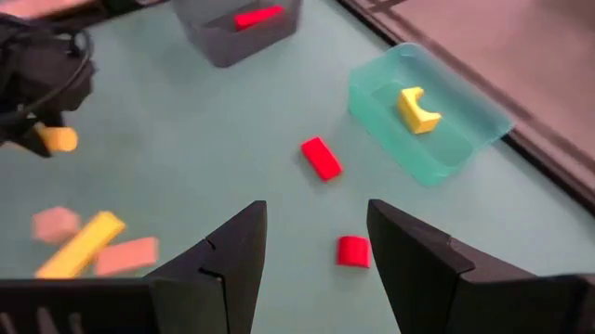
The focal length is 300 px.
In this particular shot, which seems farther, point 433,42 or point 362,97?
point 433,42

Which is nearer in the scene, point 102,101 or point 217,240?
point 217,240

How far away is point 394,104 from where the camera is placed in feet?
1.526

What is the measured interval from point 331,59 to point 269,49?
110 mm

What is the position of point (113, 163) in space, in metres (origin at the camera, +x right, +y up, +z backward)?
(-0.247, 0.003, -0.406)

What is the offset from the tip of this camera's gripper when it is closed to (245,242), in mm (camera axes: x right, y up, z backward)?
(-23, 0, 36)

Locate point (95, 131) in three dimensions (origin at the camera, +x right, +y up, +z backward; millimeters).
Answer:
(-290, 50, -433)

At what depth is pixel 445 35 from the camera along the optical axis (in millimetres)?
1885

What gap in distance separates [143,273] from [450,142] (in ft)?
1.418

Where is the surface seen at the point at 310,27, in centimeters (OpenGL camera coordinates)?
(2.7, 25.6, -55.5)

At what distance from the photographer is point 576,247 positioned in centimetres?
35.7

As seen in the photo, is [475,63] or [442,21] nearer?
[475,63]

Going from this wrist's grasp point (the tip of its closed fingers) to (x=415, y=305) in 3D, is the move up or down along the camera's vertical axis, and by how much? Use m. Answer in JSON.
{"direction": "down", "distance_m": 0.017}

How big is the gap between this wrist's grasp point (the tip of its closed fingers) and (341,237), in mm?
263

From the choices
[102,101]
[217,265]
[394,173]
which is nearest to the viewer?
[217,265]

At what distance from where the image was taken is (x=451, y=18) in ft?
6.482

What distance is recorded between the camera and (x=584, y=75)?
67.29 inches

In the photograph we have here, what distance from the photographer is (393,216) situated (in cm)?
9.0

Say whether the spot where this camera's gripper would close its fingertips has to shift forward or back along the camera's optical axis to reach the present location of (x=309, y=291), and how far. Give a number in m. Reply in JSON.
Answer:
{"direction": "forward", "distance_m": 0.222}

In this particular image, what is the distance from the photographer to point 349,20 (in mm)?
566

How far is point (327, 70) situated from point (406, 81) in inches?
5.03

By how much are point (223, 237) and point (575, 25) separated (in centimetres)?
275.2

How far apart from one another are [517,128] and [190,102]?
0.486 meters

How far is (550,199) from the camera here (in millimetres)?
387

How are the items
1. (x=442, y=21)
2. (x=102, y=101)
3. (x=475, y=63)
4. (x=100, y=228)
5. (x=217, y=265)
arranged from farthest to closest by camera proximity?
(x=442, y=21) > (x=475, y=63) > (x=102, y=101) > (x=100, y=228) > (x=217, y=265)

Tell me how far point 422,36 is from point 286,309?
1.997 m

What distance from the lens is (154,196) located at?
0.384 meters
